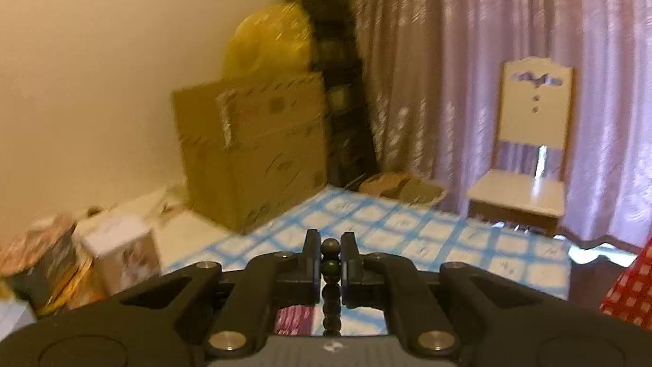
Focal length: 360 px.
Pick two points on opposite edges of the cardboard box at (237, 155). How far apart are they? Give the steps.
Real span ≈ 45.9 cm
Edge pixels: (184, 165), (325, 141)
Span in pixels = √((325 − 184)² + (165 − 141)²) = 143 px
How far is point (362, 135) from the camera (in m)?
2.031
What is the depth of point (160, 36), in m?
1.146
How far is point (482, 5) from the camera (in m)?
1.473
